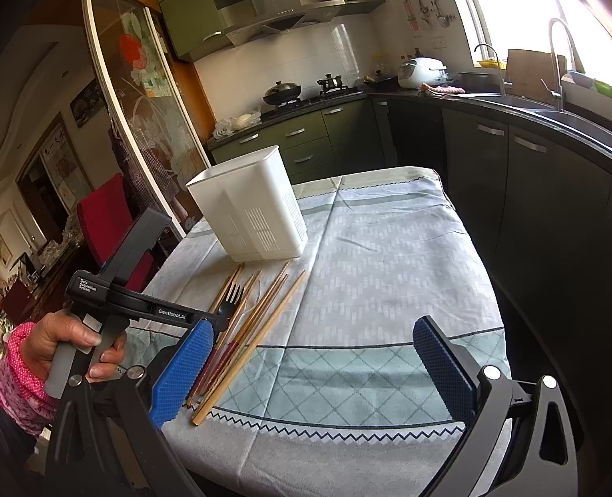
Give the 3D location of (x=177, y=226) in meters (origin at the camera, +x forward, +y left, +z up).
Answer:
(1.021, 0.591, 0.102)

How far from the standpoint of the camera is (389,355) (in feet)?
0.682

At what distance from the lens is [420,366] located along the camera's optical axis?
18.8cm

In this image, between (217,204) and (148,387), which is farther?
(217,204)

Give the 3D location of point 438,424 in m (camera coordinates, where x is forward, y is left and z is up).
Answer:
(0.140, -0.107, -0.142)

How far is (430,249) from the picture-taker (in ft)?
0.965

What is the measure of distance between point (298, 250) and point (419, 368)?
0.771ft

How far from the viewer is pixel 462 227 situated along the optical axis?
1.004 feet

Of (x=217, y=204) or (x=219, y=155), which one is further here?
(x=219, y=155)

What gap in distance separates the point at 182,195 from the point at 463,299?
130.7 cm

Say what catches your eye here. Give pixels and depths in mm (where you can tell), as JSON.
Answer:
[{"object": "pale blue-green patterned cloth", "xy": [391, 269], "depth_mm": 294}, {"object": "utensils", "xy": [247, 325], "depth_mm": 291}, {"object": "red chair", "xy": [108, 225], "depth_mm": 882}, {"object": "sink", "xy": [583, 121]}, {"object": "holder", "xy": [247, 205], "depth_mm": 322}]

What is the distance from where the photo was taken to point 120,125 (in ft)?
2.306

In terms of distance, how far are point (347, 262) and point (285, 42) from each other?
229.7 centimetres

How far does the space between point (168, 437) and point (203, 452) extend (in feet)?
0.189

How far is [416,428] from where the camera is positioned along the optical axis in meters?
0.145

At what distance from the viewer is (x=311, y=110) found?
157.0 cm

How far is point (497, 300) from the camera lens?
0.812 metres

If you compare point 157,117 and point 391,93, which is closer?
point 157,117
